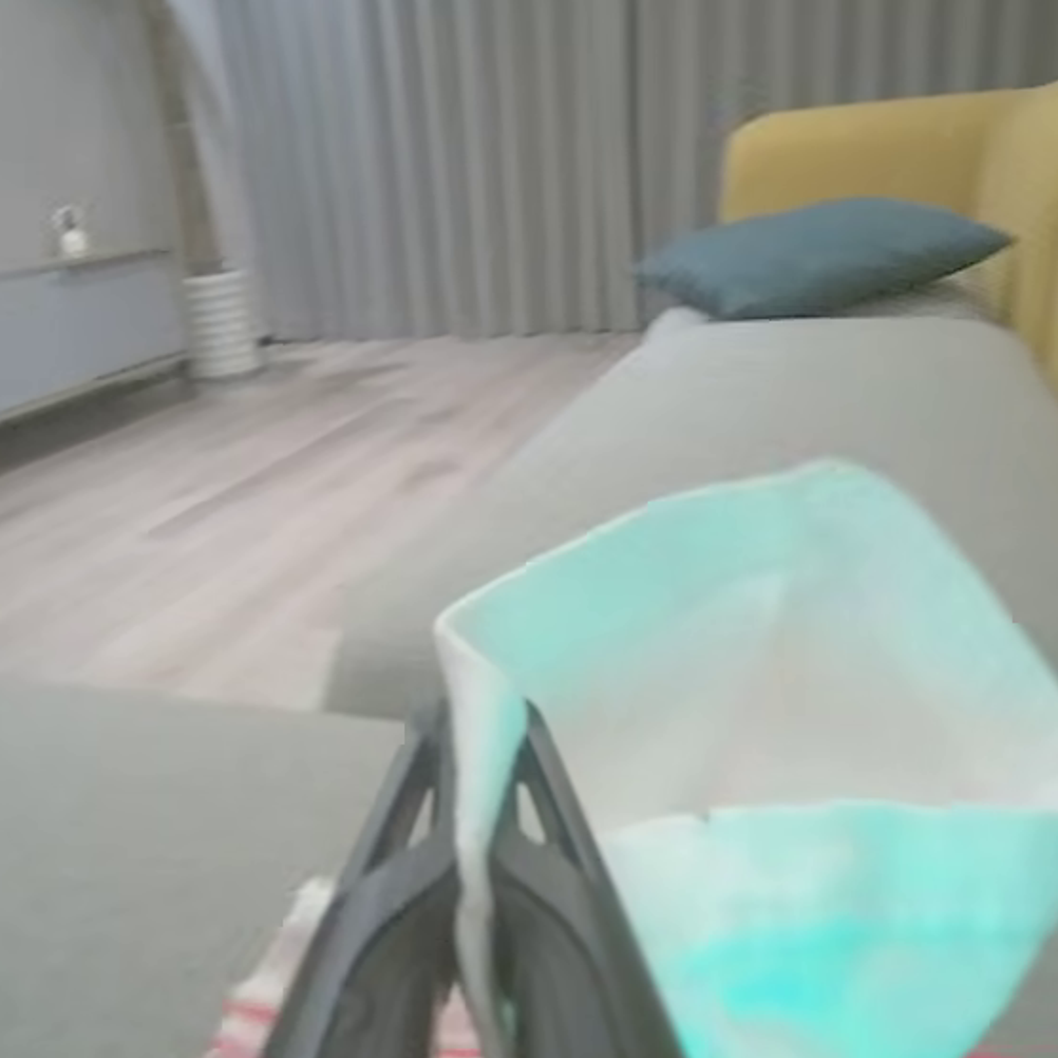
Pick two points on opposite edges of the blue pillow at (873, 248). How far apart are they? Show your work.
Real size ~ 49.6 cm
Edges: (670, 292), (985, 224)
Size in pixels = sqrt((985 - 670)**2 + (292 - 224)**2) = 322 px
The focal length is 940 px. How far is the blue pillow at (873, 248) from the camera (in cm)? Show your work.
Distance = focal length * real size / size in pixels = 940 * 49.6 / 322 = 144.8 cm
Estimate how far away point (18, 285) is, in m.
2.461
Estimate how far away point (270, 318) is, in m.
4.170
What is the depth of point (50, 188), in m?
2.965
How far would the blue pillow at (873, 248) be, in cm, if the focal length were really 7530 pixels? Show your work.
Distance = focal length * real size / size in pixels = 7530 * 49.6 / 322 = 1159.9 cm
